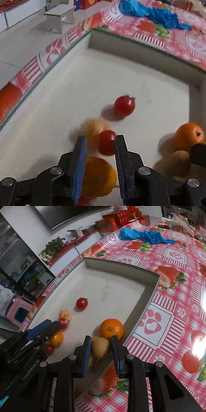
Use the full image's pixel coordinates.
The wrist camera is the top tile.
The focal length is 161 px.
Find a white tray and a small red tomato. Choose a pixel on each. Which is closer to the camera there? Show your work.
White tray: pixel (151, 77), depth ≈ 23.6 cm
Small red tomato: pixel (106, 142), depth ≈ 13.5 cm
Comparison: 13.5 < 23.6
Closer to the camera: small red tomato
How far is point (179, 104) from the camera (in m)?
0.209
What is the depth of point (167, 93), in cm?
21.9
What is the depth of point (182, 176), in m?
0.130
